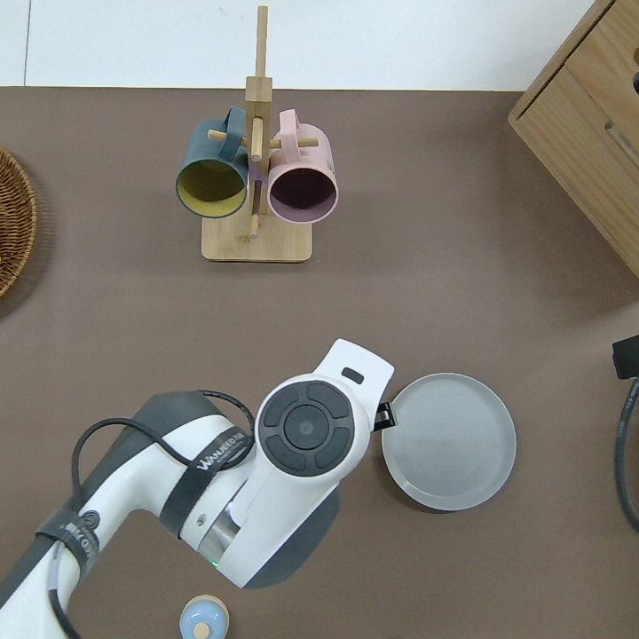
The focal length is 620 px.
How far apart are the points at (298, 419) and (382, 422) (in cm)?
25.5
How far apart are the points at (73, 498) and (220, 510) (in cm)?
10.6
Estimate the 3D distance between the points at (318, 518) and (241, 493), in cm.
6.1
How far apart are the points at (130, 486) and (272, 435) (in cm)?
12.1
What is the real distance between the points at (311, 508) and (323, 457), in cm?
5.5
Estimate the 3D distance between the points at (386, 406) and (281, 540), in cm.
25.3
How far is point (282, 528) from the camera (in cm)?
44.6
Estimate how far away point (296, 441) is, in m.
0.426
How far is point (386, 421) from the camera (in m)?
0.660
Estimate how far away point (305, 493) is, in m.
0.433
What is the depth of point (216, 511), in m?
0.457
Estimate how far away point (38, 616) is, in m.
0.381
